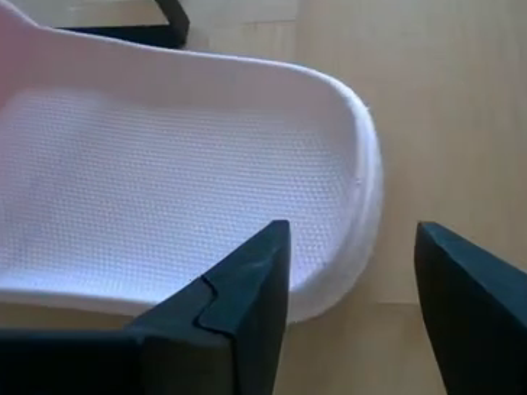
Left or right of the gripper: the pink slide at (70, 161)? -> left
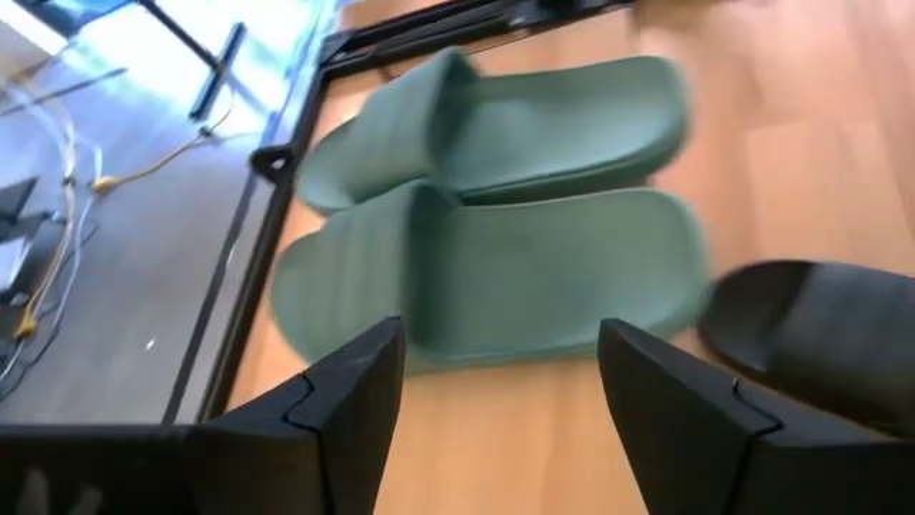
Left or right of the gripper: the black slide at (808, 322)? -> right
